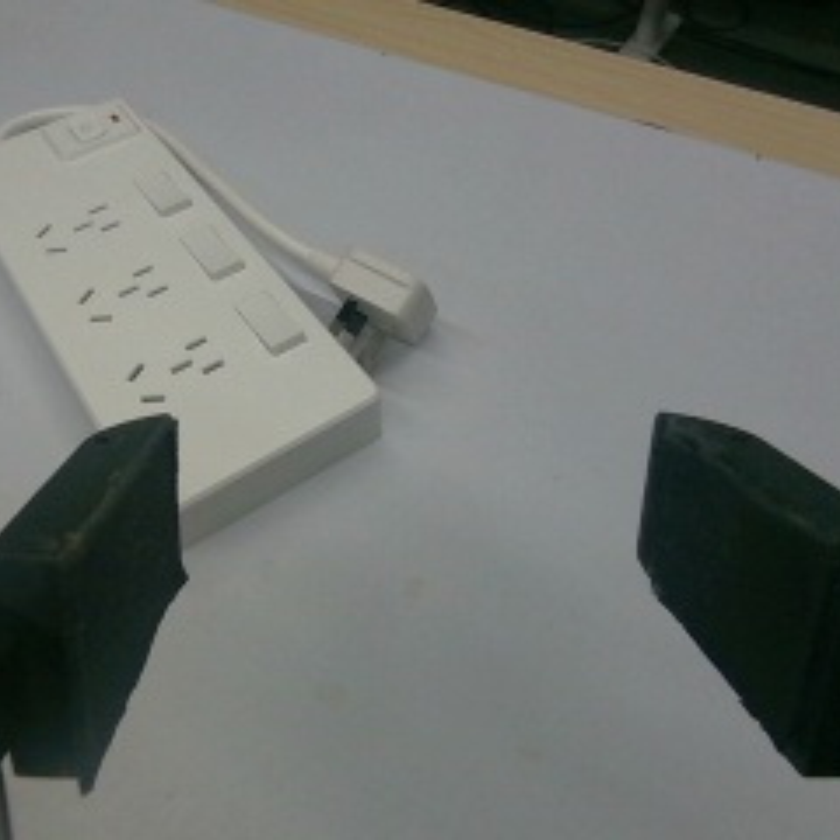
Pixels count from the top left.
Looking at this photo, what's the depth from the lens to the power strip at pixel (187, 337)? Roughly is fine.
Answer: The camera is 27 centimetres from the power strip at pixel (187, 337).
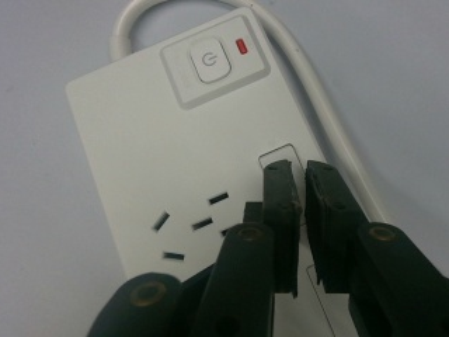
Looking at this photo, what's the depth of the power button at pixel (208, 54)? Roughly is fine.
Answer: The camera is 12 centimetres from the power button at pixel (208, 54).
